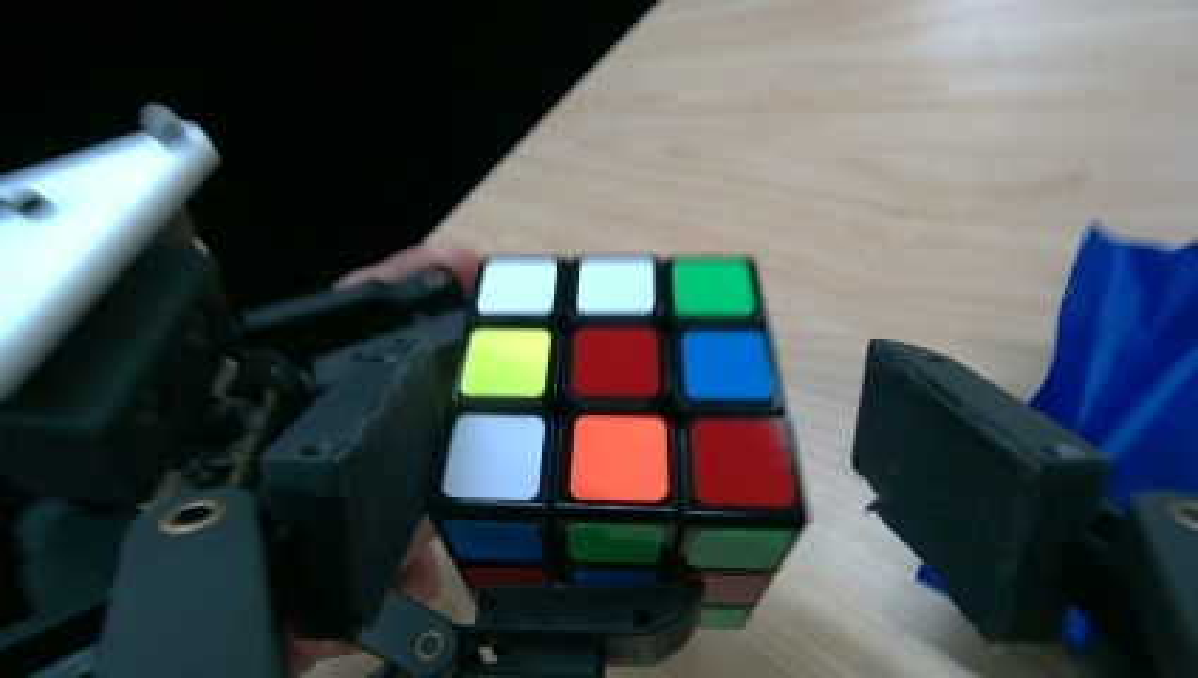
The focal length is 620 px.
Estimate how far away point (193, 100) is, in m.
0.755
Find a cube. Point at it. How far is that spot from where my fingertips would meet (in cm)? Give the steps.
Where the fingertips would meet: pixel (646, 374), depth ≈ 11.2 cm
Cube: pixel (623, 484), depth ≈ 10.2 cm
Ahead = object depth - fingertip depth = 10.2 - 11.2 = -1.0 cm
Right of the fingertips ≈ -0.5 cm
Down from the fingertips ≈ 1.8 cm
Distance = √(ahead² + right² + down²) = √((-1.0)² + (-0.5)² + 1.8²) = 2.1 cm
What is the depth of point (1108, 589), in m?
0.061
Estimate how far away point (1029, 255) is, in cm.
22.4
